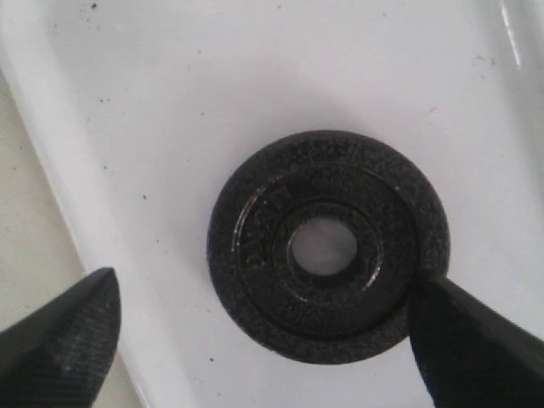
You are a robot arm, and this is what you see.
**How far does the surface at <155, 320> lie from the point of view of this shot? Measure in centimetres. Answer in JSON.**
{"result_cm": 18.2}

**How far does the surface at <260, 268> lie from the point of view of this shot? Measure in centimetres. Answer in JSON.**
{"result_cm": 16.1}

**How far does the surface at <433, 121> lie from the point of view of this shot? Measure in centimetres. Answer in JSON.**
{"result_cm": 16.2}

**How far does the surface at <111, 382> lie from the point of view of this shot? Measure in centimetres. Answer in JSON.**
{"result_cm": 18.9}

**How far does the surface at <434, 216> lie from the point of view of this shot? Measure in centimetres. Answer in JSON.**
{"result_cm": 15.2}

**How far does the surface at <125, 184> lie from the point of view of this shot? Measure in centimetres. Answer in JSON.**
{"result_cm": 17.7}

